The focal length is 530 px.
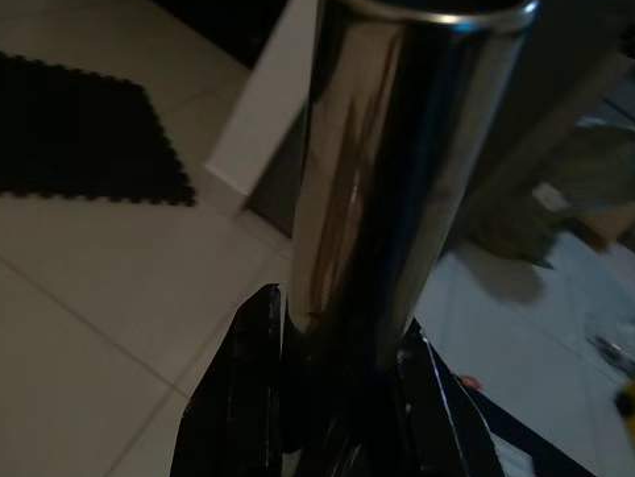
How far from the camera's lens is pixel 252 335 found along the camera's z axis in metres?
0.080

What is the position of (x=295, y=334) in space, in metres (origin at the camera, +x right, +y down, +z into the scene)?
(-0.003, 0.013, 0.072)

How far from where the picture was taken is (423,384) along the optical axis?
73mm

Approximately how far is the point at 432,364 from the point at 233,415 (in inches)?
1.17

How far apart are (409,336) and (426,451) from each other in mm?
20

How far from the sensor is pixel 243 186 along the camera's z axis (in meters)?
1.211

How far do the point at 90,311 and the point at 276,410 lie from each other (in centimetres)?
90.6

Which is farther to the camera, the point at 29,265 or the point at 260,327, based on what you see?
the point at 29,265

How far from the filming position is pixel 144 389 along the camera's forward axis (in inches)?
33.26

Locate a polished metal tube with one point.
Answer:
(406, 132)

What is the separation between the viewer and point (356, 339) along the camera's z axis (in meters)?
0.068

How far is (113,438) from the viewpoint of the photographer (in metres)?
0.774

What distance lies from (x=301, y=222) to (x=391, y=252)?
12 millimetres

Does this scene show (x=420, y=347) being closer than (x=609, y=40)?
Yes

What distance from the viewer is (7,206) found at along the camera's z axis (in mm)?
924

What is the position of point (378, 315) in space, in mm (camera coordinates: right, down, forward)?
(7, 10, 66)

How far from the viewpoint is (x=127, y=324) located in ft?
2.958
